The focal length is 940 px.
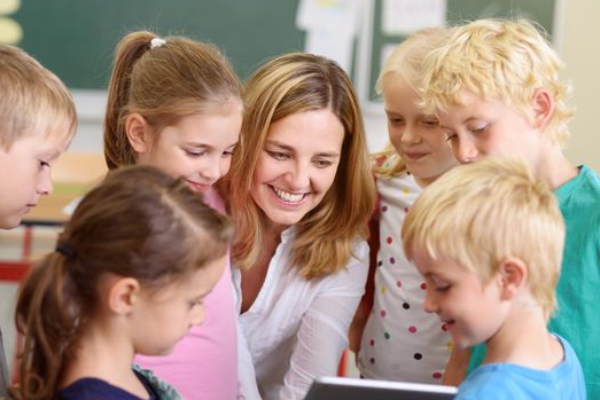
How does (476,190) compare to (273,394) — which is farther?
(273,394)

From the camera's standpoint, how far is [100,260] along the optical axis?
1.10m

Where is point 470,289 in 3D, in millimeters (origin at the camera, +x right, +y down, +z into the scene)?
(214, 112, 1176)

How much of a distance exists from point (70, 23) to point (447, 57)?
349 centimetres

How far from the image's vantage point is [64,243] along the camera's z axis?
1122 millimetres

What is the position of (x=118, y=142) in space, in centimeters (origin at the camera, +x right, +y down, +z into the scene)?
(-32, -10, 168)

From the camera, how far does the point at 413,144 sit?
68.5 inches

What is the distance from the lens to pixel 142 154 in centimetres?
162

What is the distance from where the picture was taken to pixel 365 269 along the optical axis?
71.1 inches

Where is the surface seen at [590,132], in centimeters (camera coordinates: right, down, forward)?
(164, -38, 535)

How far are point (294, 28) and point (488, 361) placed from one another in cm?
375

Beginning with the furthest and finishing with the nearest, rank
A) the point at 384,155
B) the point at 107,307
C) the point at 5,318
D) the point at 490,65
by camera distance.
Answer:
the point at 5,318, the point at 384,155, the point at 490,65, the point at 107,307

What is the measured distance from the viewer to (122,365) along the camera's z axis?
114 centimetres

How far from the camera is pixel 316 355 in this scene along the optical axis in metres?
1.73

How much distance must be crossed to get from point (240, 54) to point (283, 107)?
314cm

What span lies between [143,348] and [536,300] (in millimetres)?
505

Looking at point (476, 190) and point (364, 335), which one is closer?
point (476, 190)

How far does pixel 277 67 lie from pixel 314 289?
42cm

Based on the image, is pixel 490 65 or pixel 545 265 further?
pixel 490 65

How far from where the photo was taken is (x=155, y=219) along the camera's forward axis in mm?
1114

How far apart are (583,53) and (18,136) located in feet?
14.7

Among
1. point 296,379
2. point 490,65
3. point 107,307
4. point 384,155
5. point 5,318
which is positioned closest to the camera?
point 107,307

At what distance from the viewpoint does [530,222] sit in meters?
1.19
